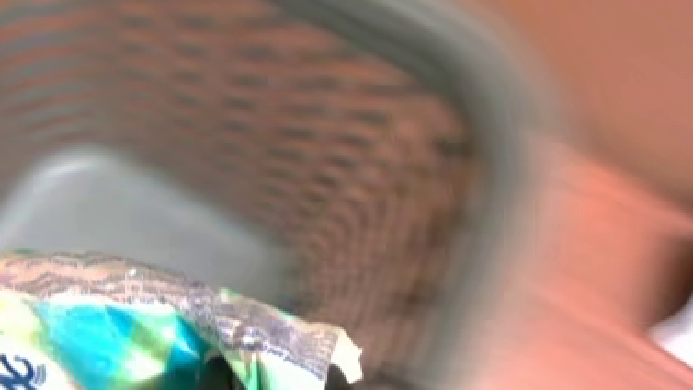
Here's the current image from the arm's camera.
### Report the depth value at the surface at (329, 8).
0.275 m from the camera.

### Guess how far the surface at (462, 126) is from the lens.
0.274 m, roughly.

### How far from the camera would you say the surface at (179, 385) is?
The surface at (179, 385) sits about 0.102 m away.

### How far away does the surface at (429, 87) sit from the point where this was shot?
Close to 0.282 m.

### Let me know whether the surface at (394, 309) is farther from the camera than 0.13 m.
yes

